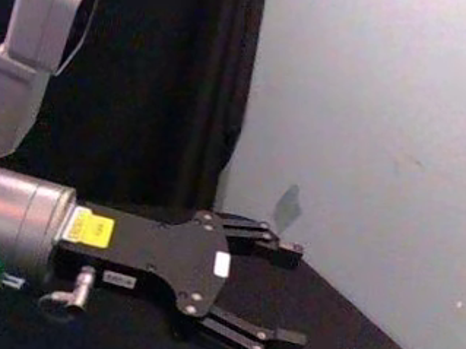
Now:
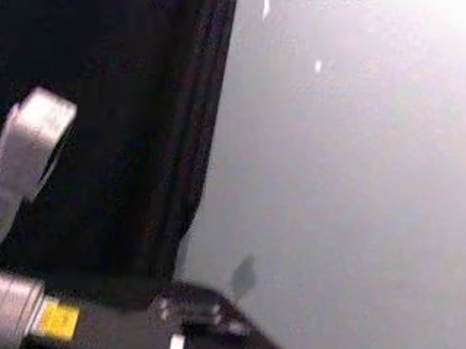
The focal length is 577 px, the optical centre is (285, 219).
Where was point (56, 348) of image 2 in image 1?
[89, 258]
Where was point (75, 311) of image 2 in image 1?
[110, 221]
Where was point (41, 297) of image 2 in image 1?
[72, 203]
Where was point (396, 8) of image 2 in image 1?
out of view
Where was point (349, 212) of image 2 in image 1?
[406, 132]
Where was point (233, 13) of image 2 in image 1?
out of view
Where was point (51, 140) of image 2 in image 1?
out of view
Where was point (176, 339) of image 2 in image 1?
[221, 254]
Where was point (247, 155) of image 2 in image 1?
[292, 78]
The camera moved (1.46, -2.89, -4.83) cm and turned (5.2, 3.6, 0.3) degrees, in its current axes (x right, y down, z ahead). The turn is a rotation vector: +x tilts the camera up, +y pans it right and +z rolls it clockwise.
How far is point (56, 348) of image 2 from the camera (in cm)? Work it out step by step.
In image 1: (89, 258)
Lens distortion: small
With the camera's turn undone = (89, 258) rotated by (-5.2, -3.6, -0.3) degrees = (46, 314)
Shift in y = 314 − 348 = -34 px
Pixels from centre = 314 − 219 = 95 px
Depth = (focal length × move down − pixels from centre × move ahead) ÷ shift = (577 × (-2.89) − 95 × (-4.83)) ÷ (-34) = (-1667.53 − (-458.85)) ÷ (-34) = -1208.68 ÷ (-34) = 35.5 cm
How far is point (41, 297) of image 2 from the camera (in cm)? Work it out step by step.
In image 1: (72, 203)
Lens distortion: small
With the camera's turn undone = (72, 203) rotated by (-5.2, -3.6, -0.3) degrees = (29, 257)
Shift in y = 257 − 297 = -40 px
Pixels from centre = 257 − 219 = 38 px
Depth = (focal length × move down − pixels from centre × move ahead) ÷ shift = (577 × (-2.89) − 38 × (-4.83)) ÷ (-40) = (-1667.53 − (-183.54)) ÷ (-40) = -1483.99 ÷ (-40) = 37.1 cm
